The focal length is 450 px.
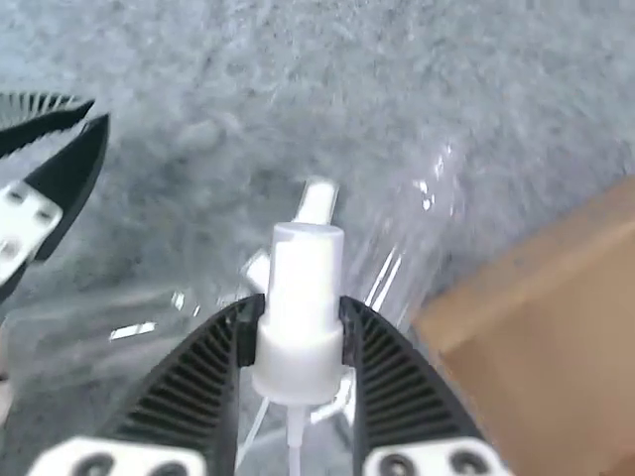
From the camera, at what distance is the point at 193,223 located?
24.3 cm

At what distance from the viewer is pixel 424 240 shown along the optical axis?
0.254m

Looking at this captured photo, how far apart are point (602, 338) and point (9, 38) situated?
37.5 cm

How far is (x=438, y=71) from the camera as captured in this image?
0.823ft

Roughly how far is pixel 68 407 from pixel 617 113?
0.352 m

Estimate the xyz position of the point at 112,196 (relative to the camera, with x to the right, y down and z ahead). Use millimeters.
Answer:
(-114, -22, 239)

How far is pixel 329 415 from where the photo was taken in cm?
25.5

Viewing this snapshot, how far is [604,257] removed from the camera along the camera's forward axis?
270 mm

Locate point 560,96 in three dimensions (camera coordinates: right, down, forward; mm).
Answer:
(134, -82, 258)

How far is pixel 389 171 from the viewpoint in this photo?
0.822 ft

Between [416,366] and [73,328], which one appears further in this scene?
[73,328]

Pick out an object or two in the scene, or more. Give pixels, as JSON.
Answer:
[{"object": "clear bottle", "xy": [397, 269]}]

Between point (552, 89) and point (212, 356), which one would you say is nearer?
point (212, 356)

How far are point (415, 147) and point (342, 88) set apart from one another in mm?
52

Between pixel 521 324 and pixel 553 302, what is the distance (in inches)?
0.92

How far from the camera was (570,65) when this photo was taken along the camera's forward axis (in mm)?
259

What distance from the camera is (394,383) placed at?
9.7 centimetres
